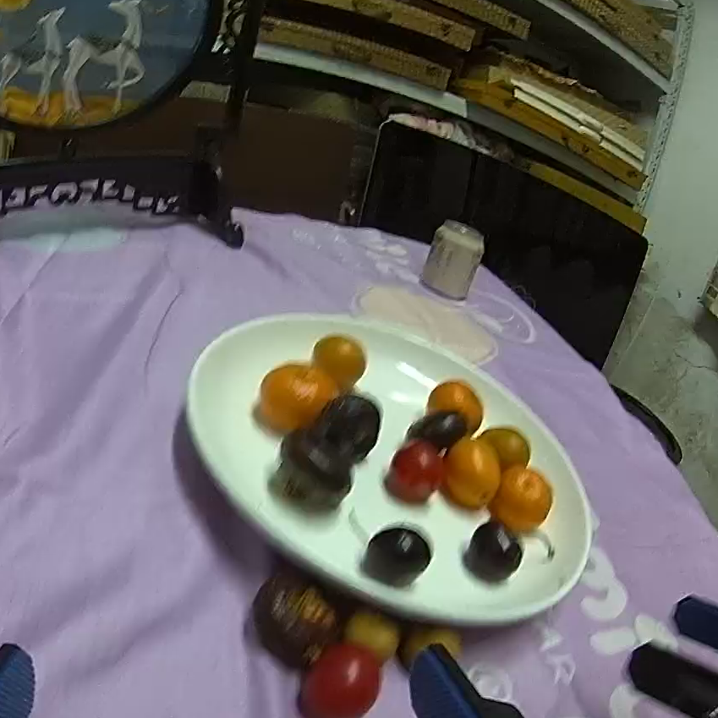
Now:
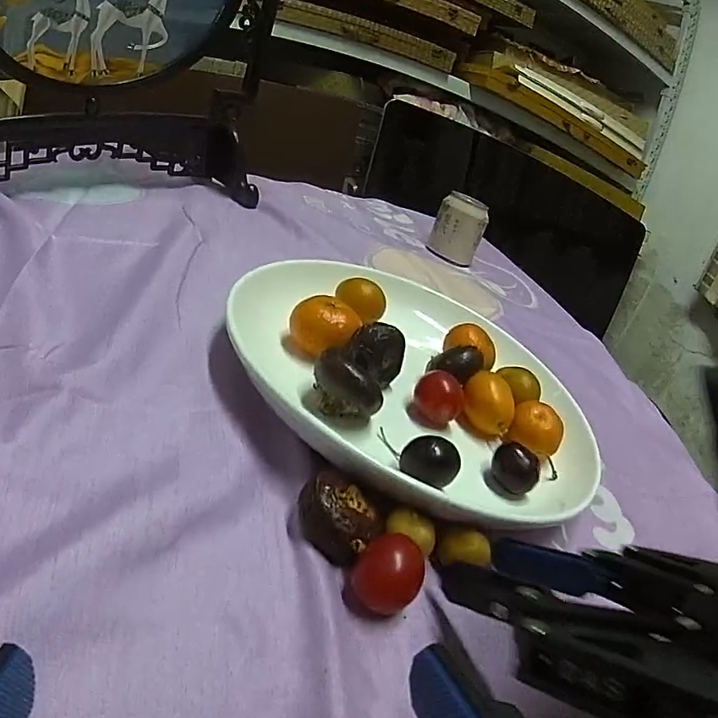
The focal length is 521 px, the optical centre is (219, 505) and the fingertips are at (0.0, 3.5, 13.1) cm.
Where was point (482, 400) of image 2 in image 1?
[464, 471]
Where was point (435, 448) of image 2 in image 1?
[403, 542]
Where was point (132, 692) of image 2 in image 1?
out of view
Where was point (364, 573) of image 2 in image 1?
[316, 685]
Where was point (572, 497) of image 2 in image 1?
[557, 579]
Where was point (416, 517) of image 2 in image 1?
[379, 618]
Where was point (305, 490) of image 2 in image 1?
[262, 592]
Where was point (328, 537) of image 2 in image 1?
[282, 645]
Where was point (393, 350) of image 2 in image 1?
[367, 424]
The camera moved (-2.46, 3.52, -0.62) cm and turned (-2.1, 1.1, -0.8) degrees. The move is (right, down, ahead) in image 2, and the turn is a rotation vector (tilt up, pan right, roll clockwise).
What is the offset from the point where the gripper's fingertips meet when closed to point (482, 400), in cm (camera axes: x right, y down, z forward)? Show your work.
Same point in image 1: (464, 471)
Lens distortion: too large to triangulate
Depth by eye ≈ 28.3 cm
Right of the camera ≈ 15.9 cm
Down from the camera ≈ -6.4 cm
From the fingertips = (right, down, depth) - fingertips = (15.9, -6.4, 28.3) - (0.0, 3.5, 13.1) = (15.9, -9.9, 15.2) cm
Would the fingertips close on that exact spot? no
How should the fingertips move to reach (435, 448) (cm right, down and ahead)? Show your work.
Same point in image 1: (403, 542)
Lens distortion: noticeable, but triangulation still works here
With the camera's turn undone = (403, 542) rotated by (2.1, -1.1, 0.8) degrees = (391, 525)
Disparity in y = 525 - 448 = 77 px
Pixels from centre = 525 - 505 = 20 px
Depth = (focal length · move down - pixels from centre · move ahead) / disparity = (521 · 3.52 - 20 · (-0.62)) / 77 = (1833.92 - (-12.4)) / 77 = 1846.32 / 77 = 24.0 cm
Right of the camera ≈ 10.5 cm
Down from the camera ≈ -2.8 cm
From the fingertips = (right, down, depth) - fingertips = (10.5, -2.8, 24.0) - (0.0, 3.5, 13.1) = (10.5, -6.3, 10.9) cm
Would the fingertips close on that exact spot? no
